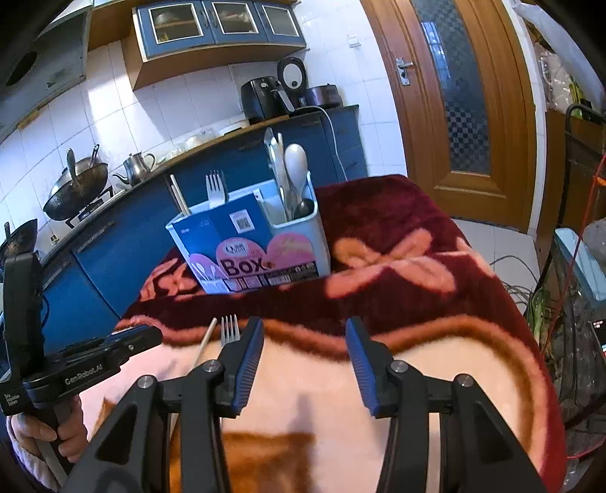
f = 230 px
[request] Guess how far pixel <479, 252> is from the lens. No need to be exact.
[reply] approximately 99 centimetres
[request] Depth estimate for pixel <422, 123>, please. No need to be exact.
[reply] approximately 103 centimetres
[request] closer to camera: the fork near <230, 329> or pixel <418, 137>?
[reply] the fork near <230, 329>
